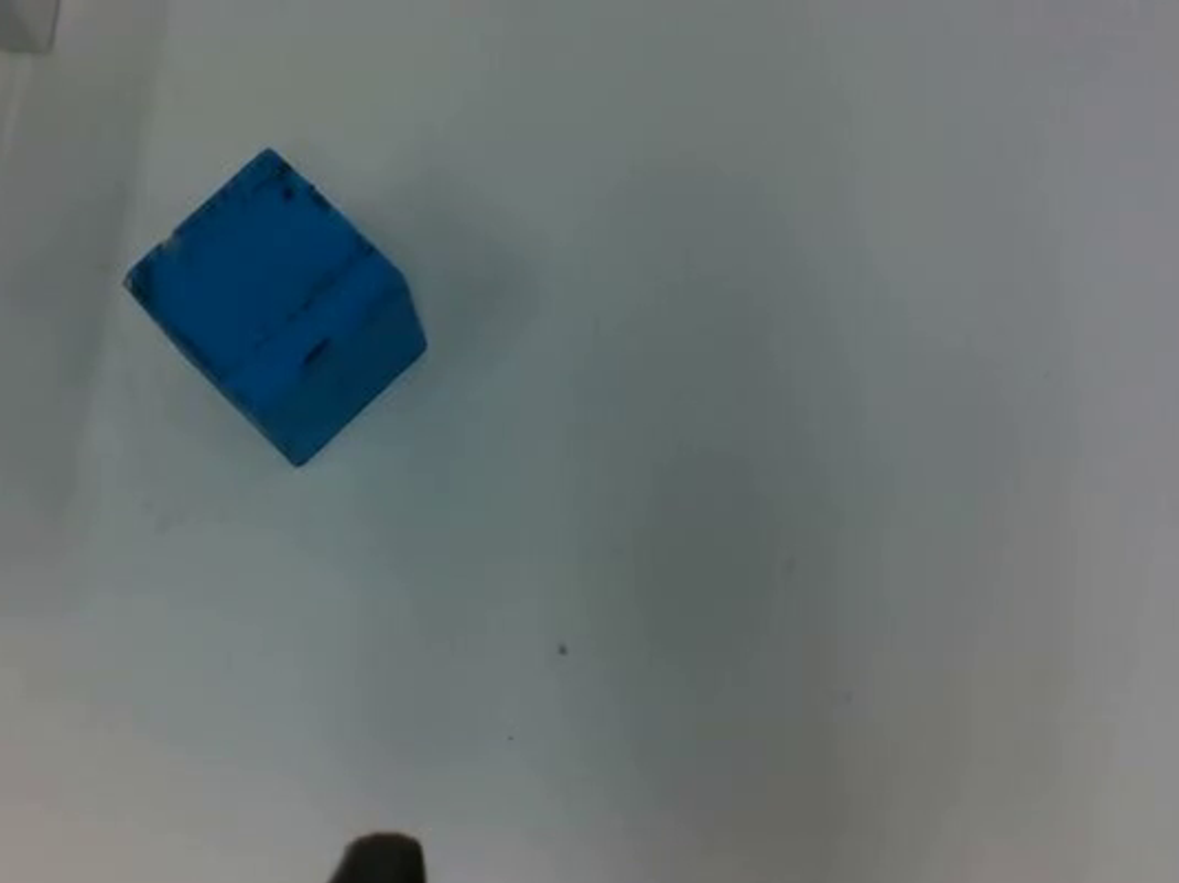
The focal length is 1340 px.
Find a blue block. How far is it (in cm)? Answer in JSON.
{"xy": [267, 287], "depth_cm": 32.0}
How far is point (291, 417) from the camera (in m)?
0.330
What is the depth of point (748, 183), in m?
0.370
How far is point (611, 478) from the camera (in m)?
0.354
